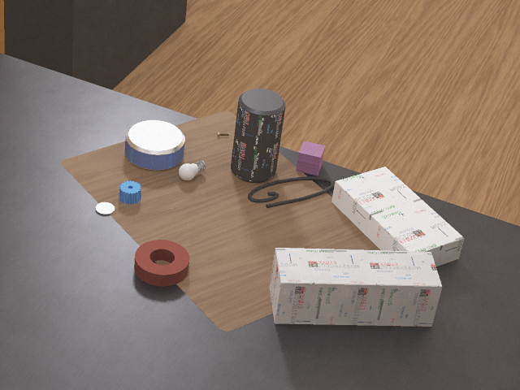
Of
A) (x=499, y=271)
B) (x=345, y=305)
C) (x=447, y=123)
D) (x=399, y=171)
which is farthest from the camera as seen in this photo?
(x=447, y=123)

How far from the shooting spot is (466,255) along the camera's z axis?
5.501ft

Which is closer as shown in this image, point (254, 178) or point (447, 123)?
point (254, 178)

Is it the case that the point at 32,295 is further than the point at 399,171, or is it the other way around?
the point at 399,171

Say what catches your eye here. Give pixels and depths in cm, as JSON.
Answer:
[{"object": "can", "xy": [154, 145], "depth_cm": 174.1}, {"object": "gear", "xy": [130, 192], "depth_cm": 167.3}]

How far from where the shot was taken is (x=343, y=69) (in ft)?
11.99

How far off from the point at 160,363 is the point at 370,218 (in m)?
0.38

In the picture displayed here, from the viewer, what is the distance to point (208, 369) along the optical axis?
1.45 m

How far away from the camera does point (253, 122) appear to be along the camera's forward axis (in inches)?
66.61

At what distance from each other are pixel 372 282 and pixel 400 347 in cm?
9.0

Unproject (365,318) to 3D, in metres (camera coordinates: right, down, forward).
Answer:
(0.131, 0.153, 1.531)

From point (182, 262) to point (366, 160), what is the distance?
1.77 m

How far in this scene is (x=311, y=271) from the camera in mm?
1505

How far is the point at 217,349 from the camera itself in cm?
147.6

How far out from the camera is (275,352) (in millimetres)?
1484

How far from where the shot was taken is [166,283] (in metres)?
1.55

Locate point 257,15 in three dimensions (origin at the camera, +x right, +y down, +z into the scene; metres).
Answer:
(-0.009, -0.562, 3.862)

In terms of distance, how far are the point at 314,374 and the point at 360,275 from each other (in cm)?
13.8
